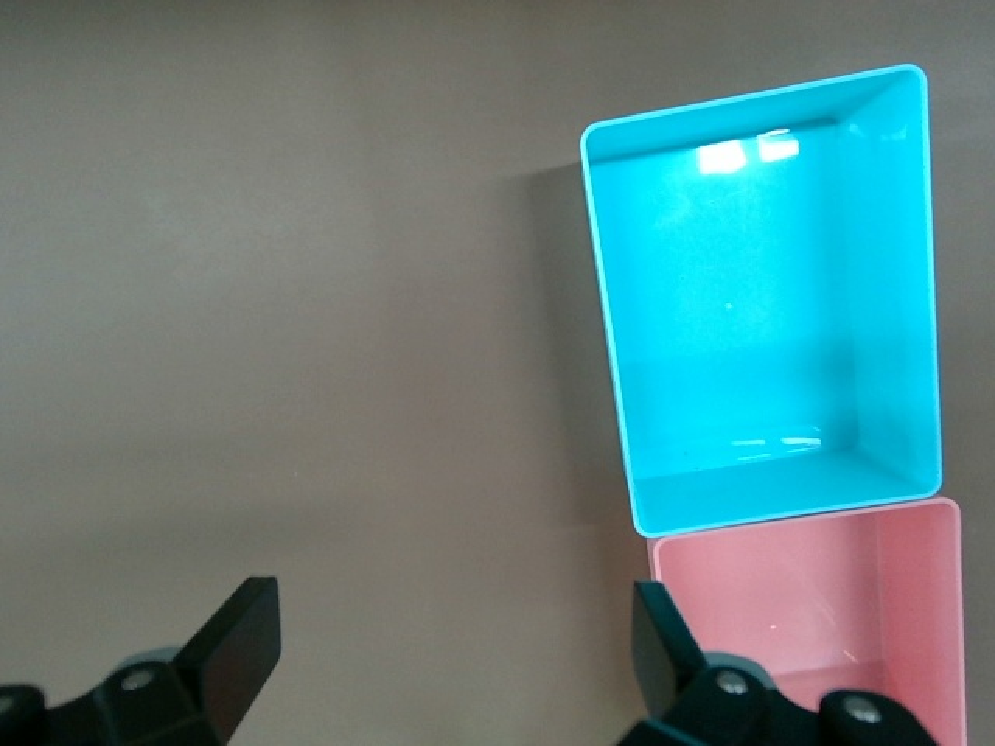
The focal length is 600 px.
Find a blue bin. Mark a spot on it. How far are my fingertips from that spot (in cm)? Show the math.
Where the fingertips would meet: pixel (461, 594), depth ≈ 16.4 cm
Blue bin: pixel (762, 221), depth ≈ 53.0 cm
Ahead = object depth - fingertip depth = 53.0 - 16.4 = 36.6 cm
Right of the fingertips ≈ 24.2 cm
Down from the fingertips ≈ -19.6 cm
Distance = √(ahead² + right² + down²) = √(36.6² + 24.2² + (-19.6)²) = 48.1 cm
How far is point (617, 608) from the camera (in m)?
0.603
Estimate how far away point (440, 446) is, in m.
0.579
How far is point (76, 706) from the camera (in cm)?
10.6
